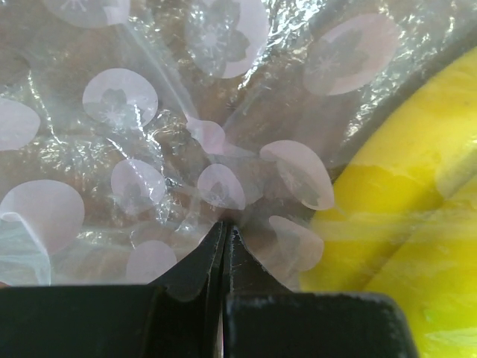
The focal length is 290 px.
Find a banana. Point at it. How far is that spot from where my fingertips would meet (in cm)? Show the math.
Where the fingertips would meet: at (227, 229), depth ~ 14.8 cm
Banana: at (414, 162), depth ~ 10.5 cm
Forward = object depth - fingertip depth = 10.5 - 14.8 = -4.3 cm
Right of the fingertips ~ 7.0 cm
Down from the fingertips ~ -3.1 cm
Straight-line distance = sqrt(forward**2 + right**2 + down**2) = sqrt((-4.3)**2 + 7.0**2 + (-3.1)**2) = 8.8 cm
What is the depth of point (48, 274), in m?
0.143
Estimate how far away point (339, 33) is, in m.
0.099
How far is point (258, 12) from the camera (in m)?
0.096
